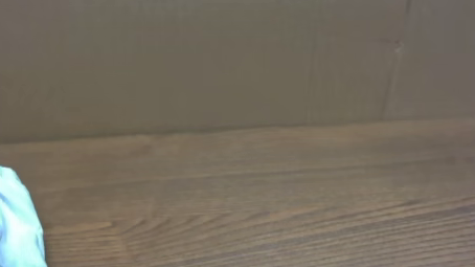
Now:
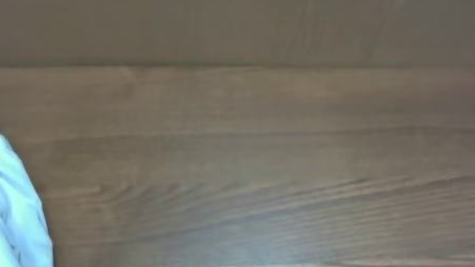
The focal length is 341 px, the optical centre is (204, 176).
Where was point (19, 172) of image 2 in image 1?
[24, 200]
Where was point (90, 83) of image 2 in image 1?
[110, 147]
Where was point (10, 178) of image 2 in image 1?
[14, 204]
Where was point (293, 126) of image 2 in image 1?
[319, 164]
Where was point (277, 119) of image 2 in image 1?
[301, 161]
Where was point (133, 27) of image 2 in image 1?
[152, 95]
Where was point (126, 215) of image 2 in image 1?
[138, 245]
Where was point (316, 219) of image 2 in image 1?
[367, 239]
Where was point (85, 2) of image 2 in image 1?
[109, 74]
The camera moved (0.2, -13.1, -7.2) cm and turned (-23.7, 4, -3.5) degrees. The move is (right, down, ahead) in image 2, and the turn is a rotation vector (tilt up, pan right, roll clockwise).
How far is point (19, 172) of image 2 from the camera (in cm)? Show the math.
Same point in image 1: (24, 200)
Lens distortion: small
With the camera's turn undone = (24, 200) rotated by (23.7, -4, 3.5) degrees = (-18, 38)
Disparity in y = 38 − 172 = -134 px
Pixels from centre = 38 − 176 = -138 px
Depth = (focal length × move down − pixels from centre × move ahead) / disparity = (341 × (-13.1) − (-138) × (-7.2)) / (-134) = (-4467.1 − 993.6) / (-134) = -5460.7 / (-134) = 40.8 cm
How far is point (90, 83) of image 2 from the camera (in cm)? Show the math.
Same point in image 1: (110, 147)
Lens distortion: small
With the camera's turn undone = (110, 147) rotated by (23.7, -4, 3.5) degrees = (75, -20)
Disparity in y = -20 − 83 = -103 px
Pixels from centre = -20 − 176 = -196 px
Depth = (focal length × move down − pixels from centre × move ahead) / disparity = (341 × (-13.1) − (-196) × (-7.2)) / (-103) = (-4467.1 − 1411.2) / (-103) = -5878.3 / (-103) = 57.1 cm
